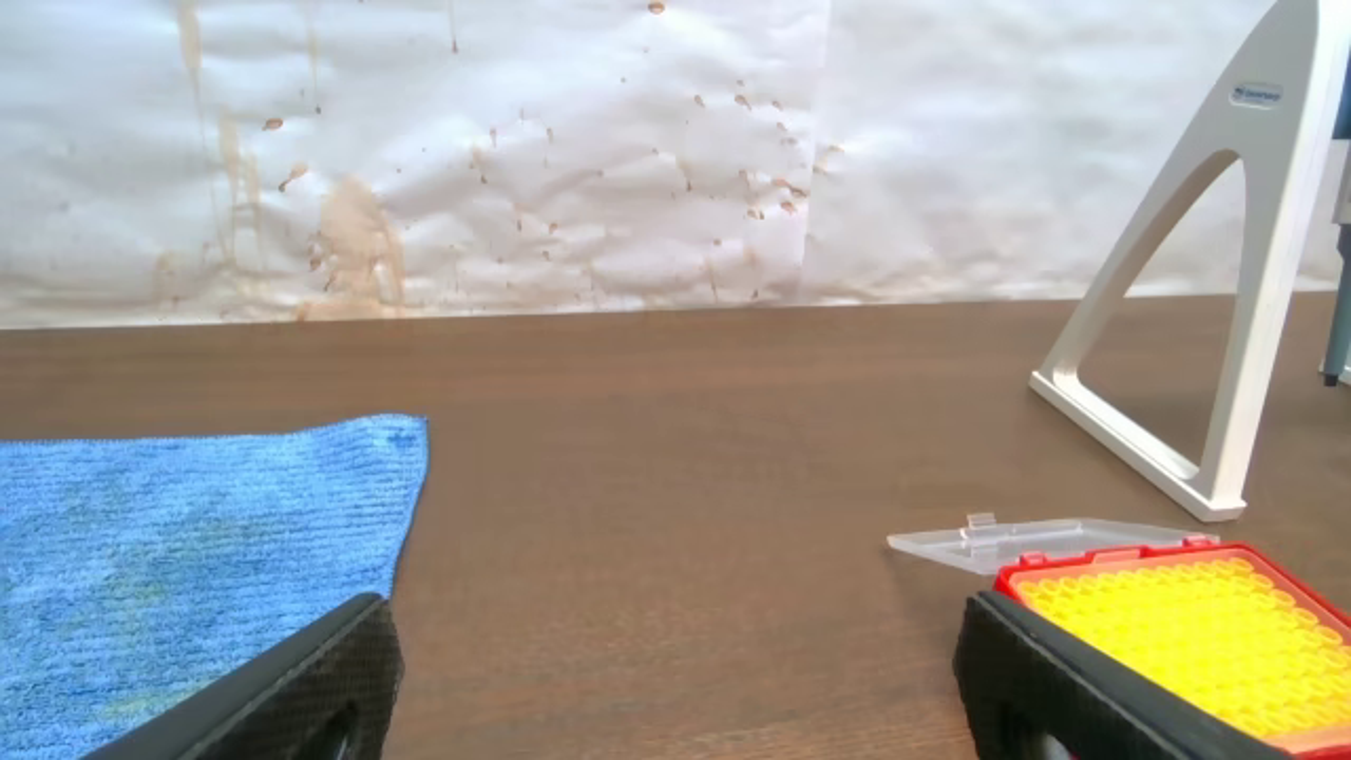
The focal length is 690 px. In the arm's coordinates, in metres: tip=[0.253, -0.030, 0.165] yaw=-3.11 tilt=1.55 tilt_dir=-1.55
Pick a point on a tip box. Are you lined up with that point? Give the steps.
Tip box: pixel (1183, 636)
Going straight down, the gripper lands: below the image
Error right in the image ≈ 0.194 m
Error up in the image ≈ 0.120 m
Image right, in the arm's axes = (cos(yaw), sin(yaw)) = (cos(-3.11), sin(-3.11)) = (-1.000, -0.032)
Image up, in the arm's axes = (-sin(yaw), cos(yaw)) = (0.032, -1.000)
Move = error right * image right + error up * image up = 0.194 * (-1.000, -0.032) + 0.120 * (0.032, -1.000) = (-0.190, -0.126) m
New position = tip + move = (0.253, -0.030) + (-0.190, -0.126) = (0.063, -0.156) m
Length of the move = sqrt((-0.190)^2 + (-0.126)^2) = 0.228 m
Lined up (within 0.02 m)? 0.228 >= 0.02, so no
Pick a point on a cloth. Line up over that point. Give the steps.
Cloth: pixel (193, 558)
Going straight down, the gripper lands: below the image
Error right in the image ≈ -0.229 m
Error up in the image ≈ 0.169 m
Image right, in the arm's axes = (cos(yaw), sin(yaw)) = (cos(-3.11), sin(-3.11)) = (-1.000, -0.032)
Image up, in the arm's axes = (-sin(yaw), cos(yaw)) = (0.032, -1.000)
Move = error right * image right + error up * image up = -0.229 * (-1.000, -0.032) + 0.169 * (0.032, -1.000) = (0.234, -0.162) m
New position = tip + move = (0.253, -0.030) + (0.234, -0.162) = (0.487, -0.192) m
Length of the move = sqrt(0.234^2 + (-0.162)^2) = 0.285 m
Lined up already (within 0.02 m)? 0.285 >= 0.02, so no
